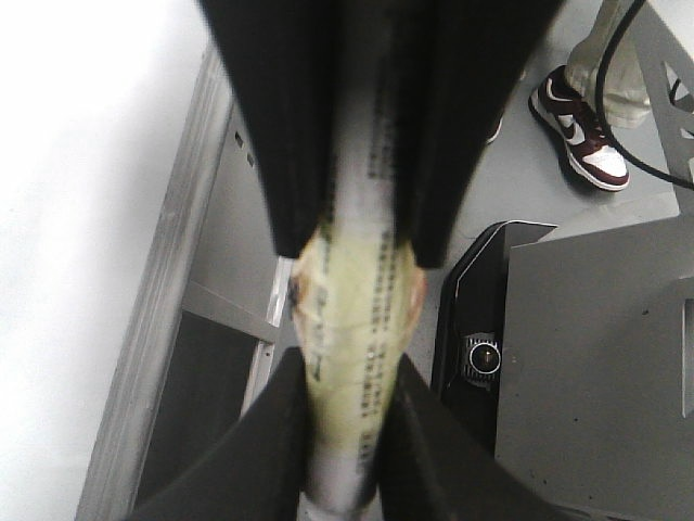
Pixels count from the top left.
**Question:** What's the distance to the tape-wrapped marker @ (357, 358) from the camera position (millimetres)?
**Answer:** 92

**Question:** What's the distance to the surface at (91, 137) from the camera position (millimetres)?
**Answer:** 220

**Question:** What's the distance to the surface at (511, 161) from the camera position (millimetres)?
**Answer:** 1159

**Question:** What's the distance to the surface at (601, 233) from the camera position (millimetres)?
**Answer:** 631

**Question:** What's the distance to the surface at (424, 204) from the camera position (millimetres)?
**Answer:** 75

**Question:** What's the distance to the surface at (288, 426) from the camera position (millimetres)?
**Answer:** 82

